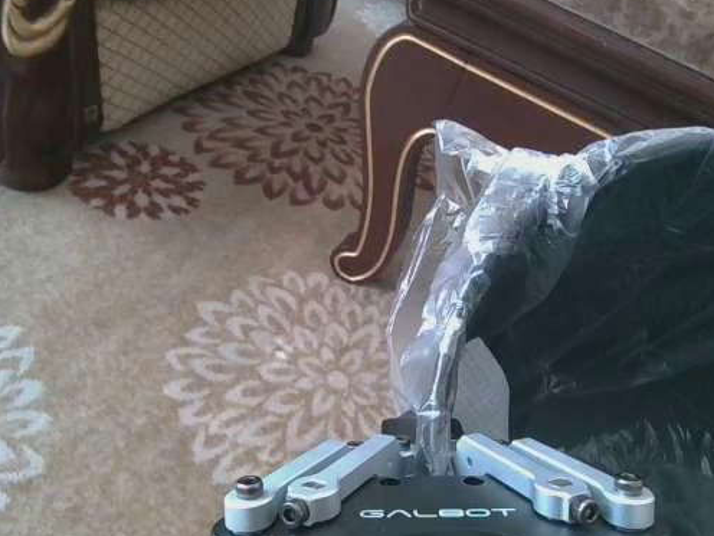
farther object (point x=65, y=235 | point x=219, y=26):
point x=219, y=26
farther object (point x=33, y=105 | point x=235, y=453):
point x=33, y=105
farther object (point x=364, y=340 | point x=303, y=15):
point x=303, y=15
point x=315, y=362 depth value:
820 mm
